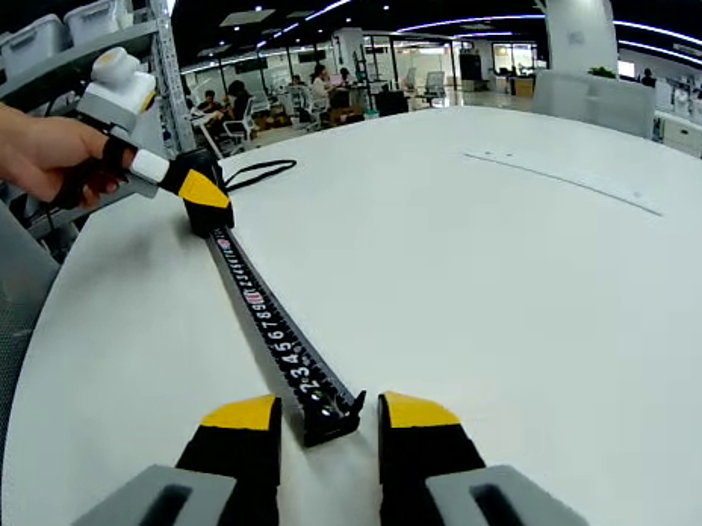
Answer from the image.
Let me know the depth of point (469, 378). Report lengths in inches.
about 5.2 in
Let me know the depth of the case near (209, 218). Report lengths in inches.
about 11.2 in
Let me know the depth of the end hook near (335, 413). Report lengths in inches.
about 4.4 in
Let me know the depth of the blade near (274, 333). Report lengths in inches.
about 6.2 in
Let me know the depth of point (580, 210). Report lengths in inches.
about 9.8 in
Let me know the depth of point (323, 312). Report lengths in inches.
about 7.3 in
